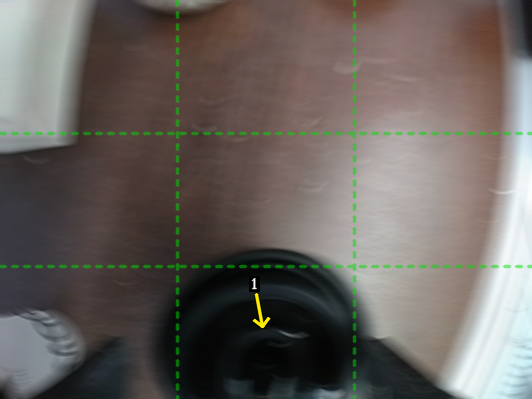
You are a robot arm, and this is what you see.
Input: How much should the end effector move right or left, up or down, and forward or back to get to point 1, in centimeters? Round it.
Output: 1 right / 0 up / 1 forward
